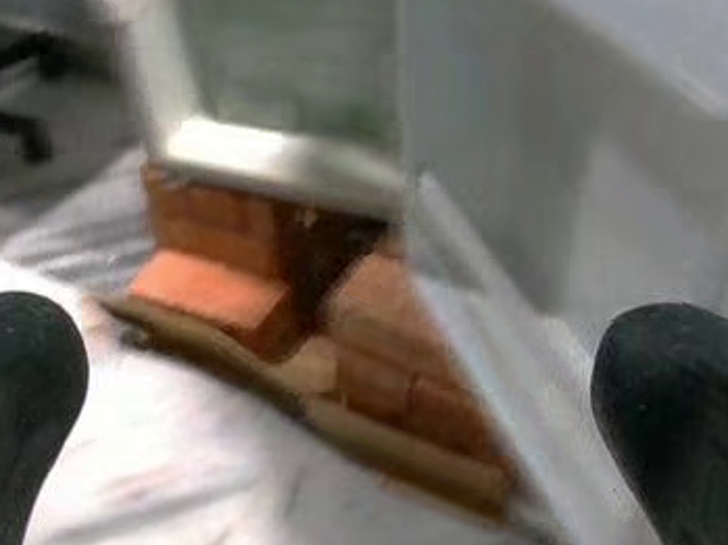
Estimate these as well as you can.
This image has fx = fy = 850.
Input: Determine whether the point at (355, 412) is located at a distance greater than 2 m from the camera.
Output: no
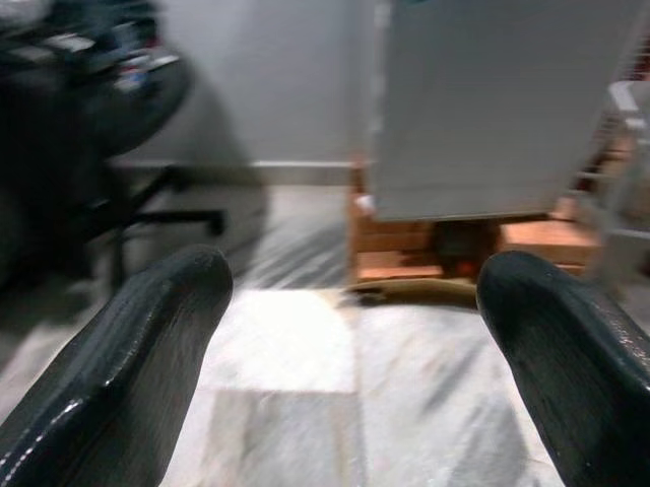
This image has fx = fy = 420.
Input: Determine whether the point at (191, 262) is located at a distance greater than 0.15 m from the camera.
Output: no
